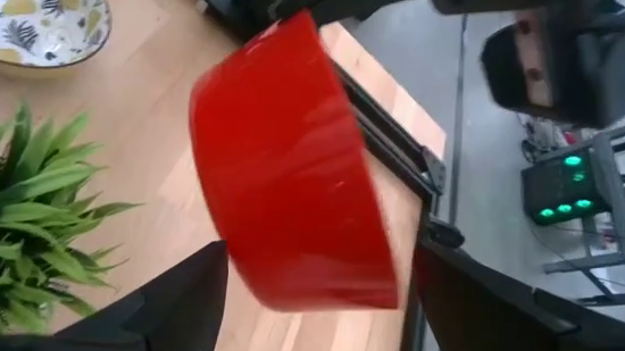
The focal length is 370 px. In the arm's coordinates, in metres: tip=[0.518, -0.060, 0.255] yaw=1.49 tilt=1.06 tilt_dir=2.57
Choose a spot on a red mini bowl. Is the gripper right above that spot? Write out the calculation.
Red mini bowl: pixel (276, 134)
Going straight down, the gripper lands at: (316, 264)
Offset right in the image ≈ -0.027 m
Offset up in the image ≈ 0.025 m
Image right, in the arm's axes = (cos(yaw), sin(yaw)) = (cos(1.49), sin(1.49)) = (0.081, 0.997)
Image up, in the arm's axes = (-sin(yaw), cos(yaw)) = (-0.997, 0.081)
Move = offset right · image right + offset up · image up = -0.027 · (0.081, 0.997) + 0.025 · (-0.997, 0.081) = (-0.027, -0.025) m
New position = tip + move = (0.518, -0.060) + (-0.027, -0.025) = (0.491, -0.085) m
Length of the move = √((-0.027)² + (-0.025)²) = 0.037 m
Lined up (within 0.02 m)? 0.037 ≥ 0.02, so no
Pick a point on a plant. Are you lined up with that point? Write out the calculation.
Plant: pixel (3, 216)
Going straight down, the gripper lands at: (316, 264)
Offset right in the image ≈ -0.076 m
Offset up in the image ≈ 0.034 m
Image right, in the arm's axes = (cos(yaw), sin(yaw)) = (cos(1.49), sin(1.49)) = (0.081, 0.997)
Image up, in the arm's axes = (-sin(yaw), cos(yaw)) = (-0.997, 0.081)
Move = offset right · image right + offset up · image up = -0.076 · (0.081, 0.997) + 0.034 · (-0.997, 0.081) = (-0.040, -0.073) m
New position = tip + move = (0.518, -0.060) + (-0.040, -0.073) = (0.478, -0.133) m
Length of the move = √((-0.040)² + (-0.073)²) = 0.083 m
Lined up (within 0.02 m)? 0.083 ≥ 0.02, so no
